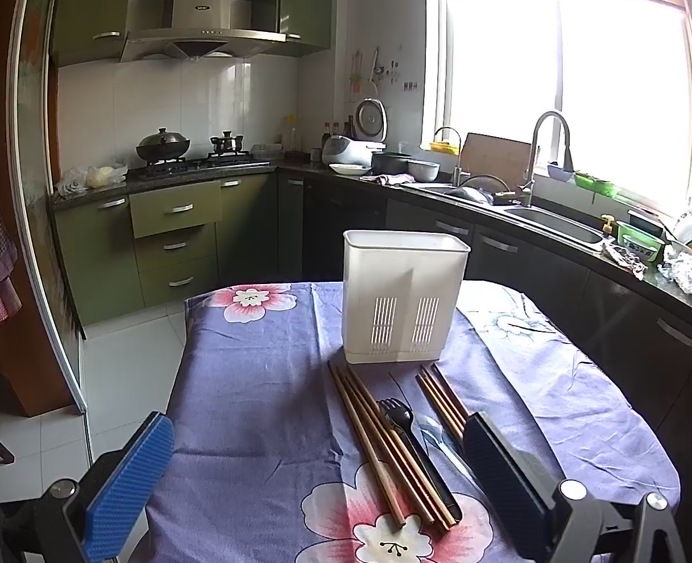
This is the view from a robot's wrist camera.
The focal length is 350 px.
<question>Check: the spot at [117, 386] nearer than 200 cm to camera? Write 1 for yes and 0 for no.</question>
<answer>1</answer>
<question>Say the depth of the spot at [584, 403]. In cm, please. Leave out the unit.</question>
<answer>37.7</answer>
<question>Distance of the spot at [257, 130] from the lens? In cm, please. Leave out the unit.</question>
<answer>235.5</answer>
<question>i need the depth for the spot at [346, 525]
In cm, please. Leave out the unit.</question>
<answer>23.4</answer>
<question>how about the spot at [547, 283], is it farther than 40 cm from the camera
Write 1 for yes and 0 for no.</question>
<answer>1</answer>
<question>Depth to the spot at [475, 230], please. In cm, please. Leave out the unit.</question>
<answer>107.5</answer>
